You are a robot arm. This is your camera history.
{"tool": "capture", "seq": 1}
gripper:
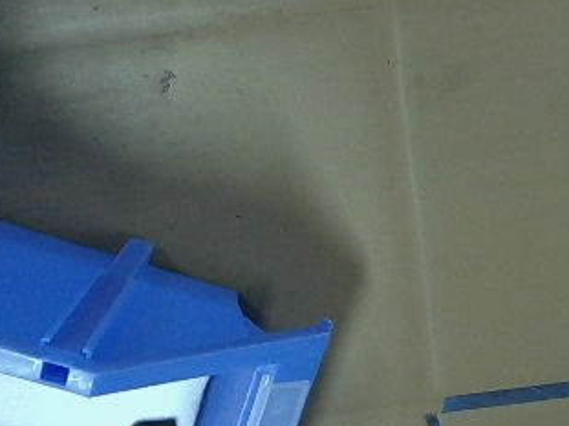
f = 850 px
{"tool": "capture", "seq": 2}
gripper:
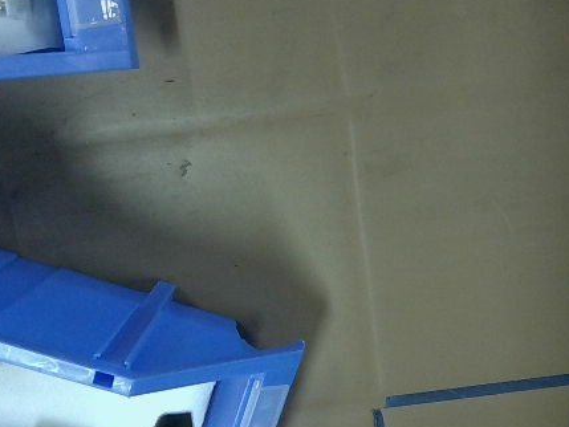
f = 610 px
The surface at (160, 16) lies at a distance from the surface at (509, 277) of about 314 millimeters.
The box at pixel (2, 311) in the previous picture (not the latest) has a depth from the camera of 377 millimeters.
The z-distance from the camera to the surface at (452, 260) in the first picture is 464 millimeters.
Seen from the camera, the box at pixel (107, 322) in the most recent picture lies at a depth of 400 millimeters.
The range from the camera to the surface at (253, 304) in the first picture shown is 481 millimeters.
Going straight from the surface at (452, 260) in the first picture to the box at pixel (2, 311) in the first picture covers 228 millimeters.
